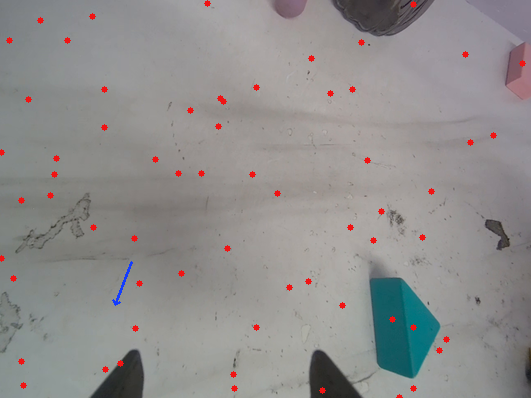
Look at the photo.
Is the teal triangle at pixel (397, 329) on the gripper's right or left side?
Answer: Right.
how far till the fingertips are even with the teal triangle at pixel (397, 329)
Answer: 7.1 centimeters.
